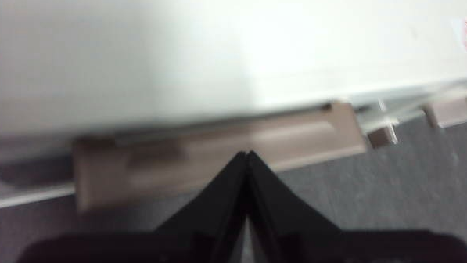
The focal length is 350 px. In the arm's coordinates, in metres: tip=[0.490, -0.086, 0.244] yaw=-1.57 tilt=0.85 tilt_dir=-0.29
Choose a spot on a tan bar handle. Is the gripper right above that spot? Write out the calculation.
Tan bar handle: pixel (217, 156)
Going straight down, the gripper lands at: (231, 188)
Gap right in the picture: about -0.003 m
Gap up in the picture: about 0.016 m
Picture right, in the arm's axes = (cos(yaw), sin(yaw)) = (cos(-1.57), sin(-1.57)) = (0.001, -1.000)
Picture up, in the arm's axes = (-sin(yaw), cos(yaw)) = (1.000, 0.001)
Move = gap right * picture right + gap up * picture up = -0.003 * (0.001, -1.000) + 0.016 * (1.000, 0.001) = (0.016, 0.003) m
New position = tip + move = (0.490, -0.086) + (0.016, 0.003) = (0.506, -0.083) m
Length of the move = sqrt(0.016^2 + 0.003^2) = 0.016 m
Lined up (within 0.02 m)? 0.016 < 0.02, so yes
